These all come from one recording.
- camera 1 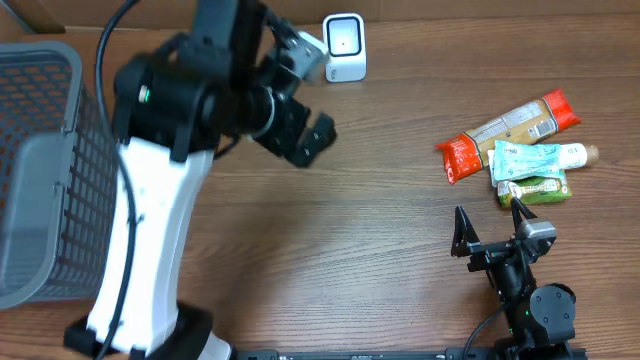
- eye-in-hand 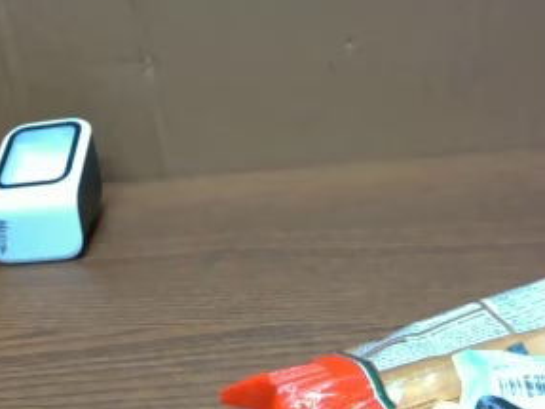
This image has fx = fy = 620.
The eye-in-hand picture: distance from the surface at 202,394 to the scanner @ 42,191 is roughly 234 mm
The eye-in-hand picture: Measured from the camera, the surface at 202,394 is 356 mm away.
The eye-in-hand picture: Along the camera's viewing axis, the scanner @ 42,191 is 489 mm out.
